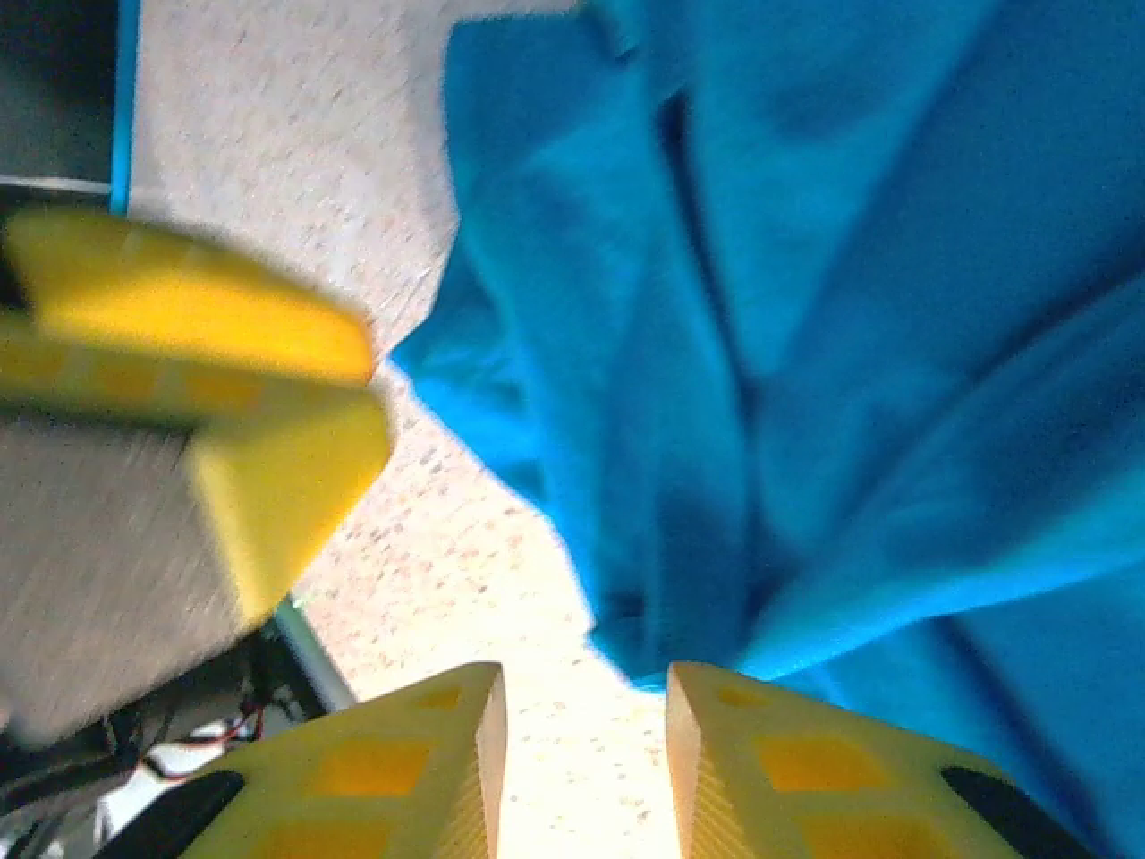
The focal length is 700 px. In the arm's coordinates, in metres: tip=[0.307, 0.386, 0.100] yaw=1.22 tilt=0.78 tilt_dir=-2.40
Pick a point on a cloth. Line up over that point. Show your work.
Cloth: pixel (789, 314)
Spot straight below the gripper: (794, 576)
Error right in the picture: about -0.008 m
Error up in the picture: about 0.053 m
Picture right, in the arm's axes = (cos(yaw), sin(yaw)) = (cos(1.22), sin(1.22)) = (0.344, 0.939)
Picture up, in the arm's axes = (-sin(yaw), cos(yaw)) = (-0.939, 0.344)
Move = error right * picture right + error up * picture up = -0.008 * (0.344, 0.939) + 0.053 * (-0.939, 0.344) = (-0.053, 0.011) m
New position = tip + move = (0.307, 0.386) + (-0.053, 0.011) = (0.254, 0.397) m
Distance to move = sqrt((-0.053)^2 + 0.011^2) = 0.054 m
Lined up before moving (within 0.02 m)? 0.054 >= 0.02, so no
